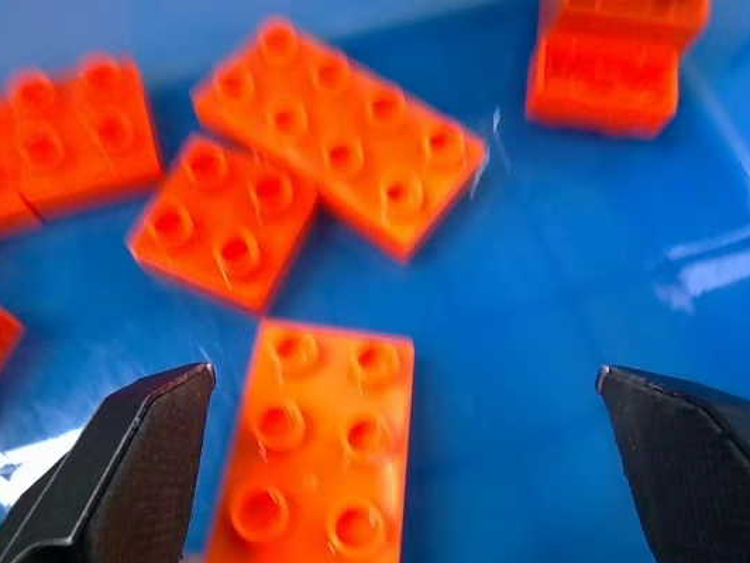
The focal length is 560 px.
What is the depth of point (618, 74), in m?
0.143
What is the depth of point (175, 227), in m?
0.129
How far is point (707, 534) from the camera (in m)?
0.071
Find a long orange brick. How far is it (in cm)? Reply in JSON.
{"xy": [303, 494], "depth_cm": 10.2}
